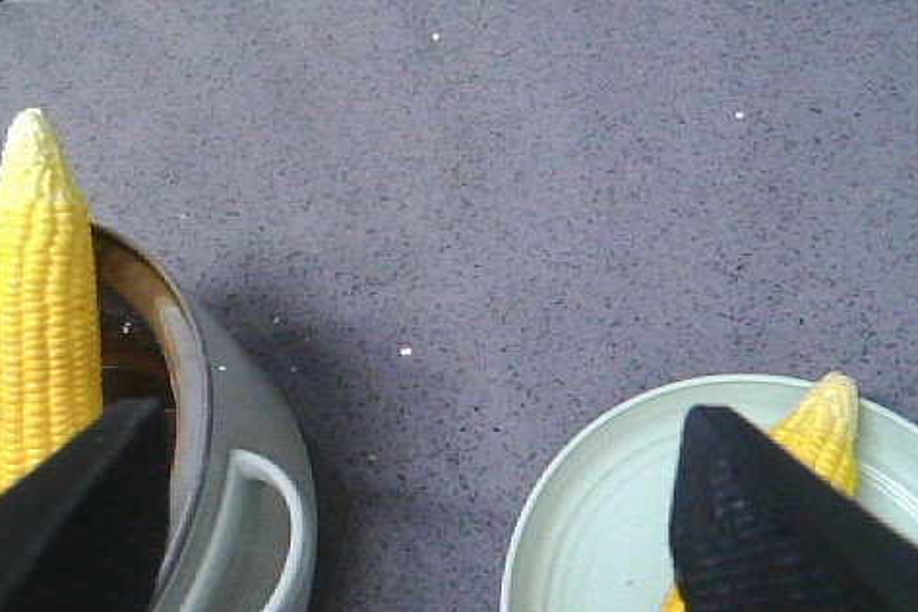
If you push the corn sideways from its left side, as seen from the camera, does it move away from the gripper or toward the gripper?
Toward the gripper

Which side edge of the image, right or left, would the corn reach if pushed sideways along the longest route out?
Right

